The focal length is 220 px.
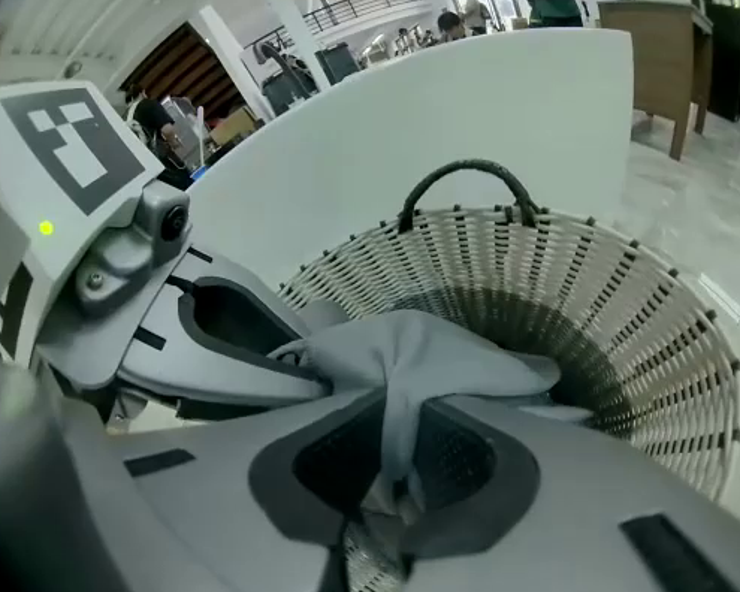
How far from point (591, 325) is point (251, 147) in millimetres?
1016

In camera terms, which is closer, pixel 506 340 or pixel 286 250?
pixel 506 340

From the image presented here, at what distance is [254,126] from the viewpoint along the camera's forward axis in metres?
2.19

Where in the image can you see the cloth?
(416,355)

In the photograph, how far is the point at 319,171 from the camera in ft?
2.50

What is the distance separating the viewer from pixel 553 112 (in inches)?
14.62

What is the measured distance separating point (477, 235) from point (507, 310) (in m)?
0.14

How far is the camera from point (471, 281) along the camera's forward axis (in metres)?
0.28

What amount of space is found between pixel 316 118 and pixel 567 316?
2.952 feet

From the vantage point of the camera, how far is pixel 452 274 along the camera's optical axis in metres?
0.29

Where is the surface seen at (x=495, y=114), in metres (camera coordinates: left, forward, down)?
(-0.425, 0.567, -0.643)

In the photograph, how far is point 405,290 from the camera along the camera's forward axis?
330 millimetres

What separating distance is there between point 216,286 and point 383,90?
2.921 feet

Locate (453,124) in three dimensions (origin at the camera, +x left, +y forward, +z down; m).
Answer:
(-0.312, 0.698, -0.675)

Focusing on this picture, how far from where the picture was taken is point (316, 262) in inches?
11.26

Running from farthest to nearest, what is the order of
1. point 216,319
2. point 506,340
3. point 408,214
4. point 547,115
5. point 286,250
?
point 286,250 > point 547,115 > point 506,340 > point 408,214 > point 216,319

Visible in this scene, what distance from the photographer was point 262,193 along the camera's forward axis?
0.78 m
